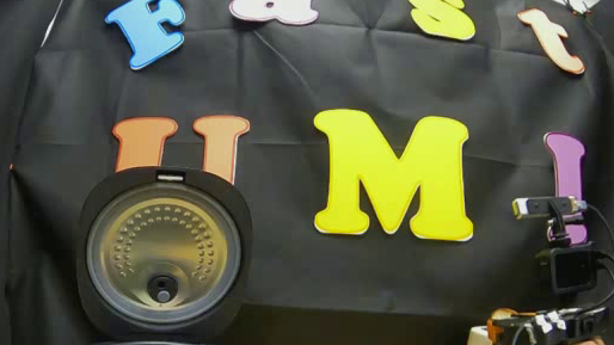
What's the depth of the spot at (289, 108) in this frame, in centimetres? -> around 81.4 centimetres
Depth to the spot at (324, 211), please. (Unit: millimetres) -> around 752 millimetres
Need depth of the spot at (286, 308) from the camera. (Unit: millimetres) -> around 690 millimetres
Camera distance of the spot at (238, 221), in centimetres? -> around 43.4 centimetres
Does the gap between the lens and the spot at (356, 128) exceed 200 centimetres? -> no
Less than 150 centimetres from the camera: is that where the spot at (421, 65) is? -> yes
